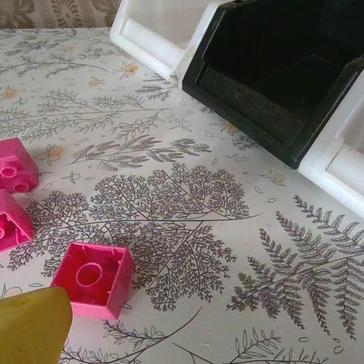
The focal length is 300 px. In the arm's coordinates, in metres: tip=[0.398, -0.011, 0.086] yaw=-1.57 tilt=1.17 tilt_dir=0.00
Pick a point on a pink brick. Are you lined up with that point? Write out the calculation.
Pink brick: at (94, 279)
Spot straight below the gripper: (220, 357)
Error right in the picture ≈ -0.064 m
Error up in the picture ≈ 0.033 m
Picture right, in the arm's axes = (cos(yaw), sin(yaw)) = (cos(-1.57), sin(-1.57)) = (0.001, -1.000)
Picture up, in the arm's axes = (-sin(yaw), cos(yaw)) = (1.000, 0.001)
Move = error right × picture right + error up × picture up = -0.064 × (0.001, -1.000) + 0.033 × (1.000, 0.001) = (0.033, 0.064) m
New position = tip + move = (0.398, -0.011) + (0.033, 0.064) = (0.431, 0.053) m
Length of the move = √(0.033² + 0.064²) = 0.072 m
Lined up (within 0.02 m)? 0.072 ≥ 0.02, so no
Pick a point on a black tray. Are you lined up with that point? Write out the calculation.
Black tray: at (253, 93)
Spot straight below the gripper: (220, 357)
Error right in the picture ≈ 0.026 m
Error up in the picture ≈ 0.150 m
Picture right, in the arm's axes = (cos(yaw), sin(yaw)) = (cos(-1.57), sin(-1.57)) = (0.001, -1.000)
Picture up, in the arm's axes = (-sin(yaw), cos(yaw)) = (1.000, 0.001)
Move = error right × picture right + error up × picture up = 0.026 × (0.001, -1.000) + 0.150 × (1.000, 0.001) = (0.150, -0.026) m
New position = tip + move = (0.398, -0.011) + (0.150, -0.026) = (0.548, -0.037) m
Length of the move = √(0.150² + (-0.026)²) = 0.152 m
Lined up (within 0.02 m)? 0.152 ≥ 0.02, so no
